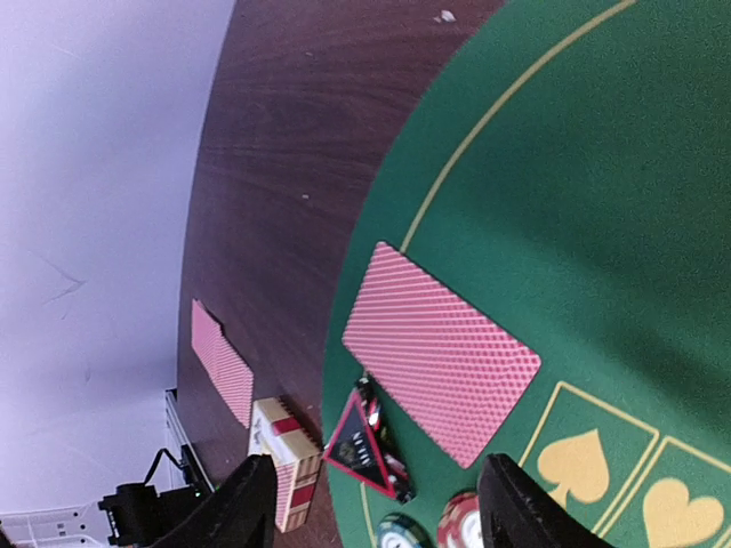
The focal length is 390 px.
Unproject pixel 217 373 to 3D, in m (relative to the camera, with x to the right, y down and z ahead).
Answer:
(-0.161, 0.107, 0.376)

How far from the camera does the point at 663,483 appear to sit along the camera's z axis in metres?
0.091

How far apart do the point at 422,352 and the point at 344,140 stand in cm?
12.8

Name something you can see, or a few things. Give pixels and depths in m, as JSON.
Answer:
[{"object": "single card", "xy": [440, 352], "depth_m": 0.166}, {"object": "triangle marker", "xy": [363, 445], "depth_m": 0.188}]

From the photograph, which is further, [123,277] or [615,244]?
[123,277]

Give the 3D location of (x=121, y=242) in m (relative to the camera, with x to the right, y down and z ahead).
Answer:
(-0.343, -0.040, 0.457)

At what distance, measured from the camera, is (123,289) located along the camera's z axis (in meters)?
0.484

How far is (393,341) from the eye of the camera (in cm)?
18.7

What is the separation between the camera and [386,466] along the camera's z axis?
0.584 ft

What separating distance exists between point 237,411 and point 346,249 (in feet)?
0.737

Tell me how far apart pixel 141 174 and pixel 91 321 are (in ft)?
0.759

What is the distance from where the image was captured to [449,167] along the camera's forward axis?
0.530ft

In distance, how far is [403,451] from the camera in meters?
0.182

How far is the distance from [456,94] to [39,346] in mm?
621

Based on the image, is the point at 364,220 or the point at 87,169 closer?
the point at 364,220

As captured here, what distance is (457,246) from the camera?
0.159 metres

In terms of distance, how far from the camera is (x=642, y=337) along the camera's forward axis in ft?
0.338

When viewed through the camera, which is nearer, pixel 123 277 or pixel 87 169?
pixel 87 169
